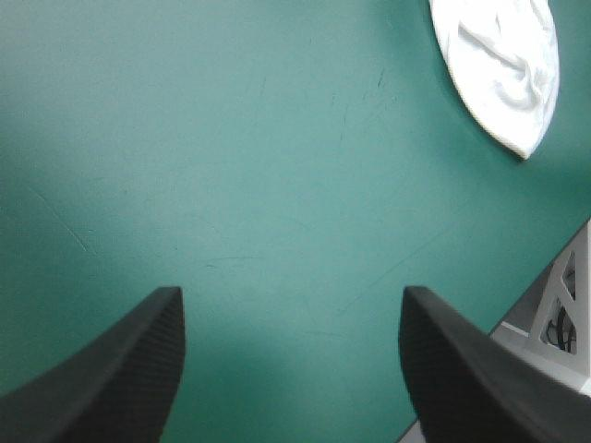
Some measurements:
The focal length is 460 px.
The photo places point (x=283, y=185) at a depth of 40 centimetres.
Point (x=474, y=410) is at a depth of 8 centimetres.
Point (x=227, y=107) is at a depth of 42 centimetres.
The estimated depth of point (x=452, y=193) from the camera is 41 centimetres.
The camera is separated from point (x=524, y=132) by 43 centimetres.
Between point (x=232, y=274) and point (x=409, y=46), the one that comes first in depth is point (x=232, y=274).
